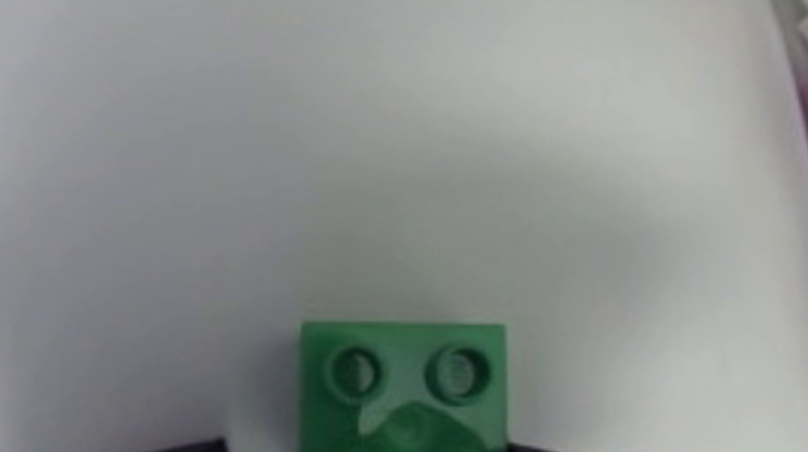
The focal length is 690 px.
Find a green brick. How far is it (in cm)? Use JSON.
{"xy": [402, 423], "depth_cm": 10.2}
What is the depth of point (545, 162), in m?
0.131
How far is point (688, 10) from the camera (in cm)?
14.3
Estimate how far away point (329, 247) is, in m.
0.123
